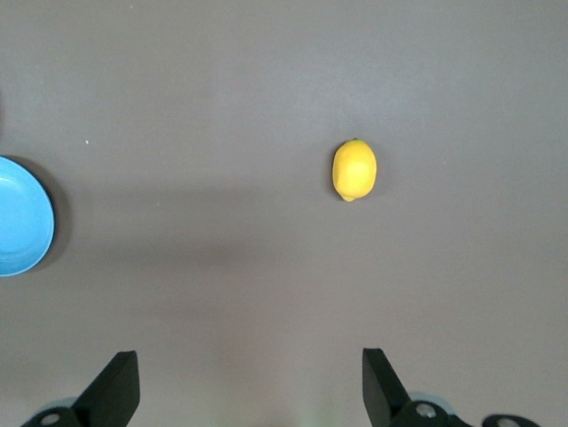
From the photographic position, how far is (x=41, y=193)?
580mm

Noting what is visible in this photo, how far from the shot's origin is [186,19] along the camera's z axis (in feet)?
1.79

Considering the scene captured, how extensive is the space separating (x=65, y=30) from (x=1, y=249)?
0.36 m

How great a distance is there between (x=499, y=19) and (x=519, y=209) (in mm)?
284

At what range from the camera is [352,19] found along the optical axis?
1.797 feet

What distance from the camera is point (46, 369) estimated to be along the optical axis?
666mm

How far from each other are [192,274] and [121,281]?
0.401ft

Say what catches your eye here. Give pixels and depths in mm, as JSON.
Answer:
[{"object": "lemon", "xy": [353, 169], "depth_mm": 530}]

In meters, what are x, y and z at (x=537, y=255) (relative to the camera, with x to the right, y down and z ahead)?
(0.412, 0.068, 0.623)

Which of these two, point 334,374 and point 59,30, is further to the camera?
point 334,374

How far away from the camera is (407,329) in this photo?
2.133 feet

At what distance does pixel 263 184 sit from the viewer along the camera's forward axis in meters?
0.60

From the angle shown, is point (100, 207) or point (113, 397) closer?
point (113, 397)

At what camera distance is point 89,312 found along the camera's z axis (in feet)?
2.11

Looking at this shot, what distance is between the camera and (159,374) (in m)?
0.67

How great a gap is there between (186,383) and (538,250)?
639 millimetres

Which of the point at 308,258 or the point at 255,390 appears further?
the point at 255,390

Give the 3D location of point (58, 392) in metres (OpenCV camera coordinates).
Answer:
(-0.412, 0.326, 0.676)
